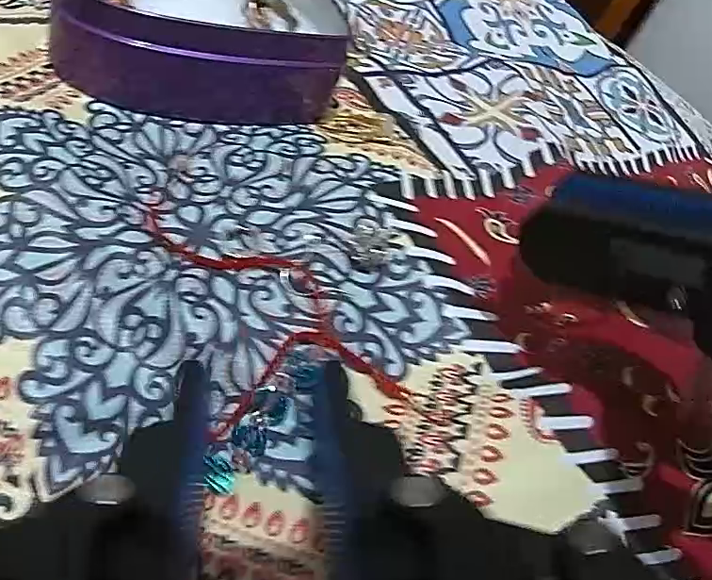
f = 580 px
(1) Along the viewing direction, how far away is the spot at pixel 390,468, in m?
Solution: 0.093 meters or so.
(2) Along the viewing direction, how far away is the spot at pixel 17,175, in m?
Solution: 0.126 meters or so.
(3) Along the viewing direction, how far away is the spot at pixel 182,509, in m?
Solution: 0.078 meters or so.
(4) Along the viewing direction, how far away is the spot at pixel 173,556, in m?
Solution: 0.069 meters or so.
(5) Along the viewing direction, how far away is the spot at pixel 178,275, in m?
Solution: 0.132 meters or so.
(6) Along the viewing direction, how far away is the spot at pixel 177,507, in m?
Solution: 0.078 meters or so.
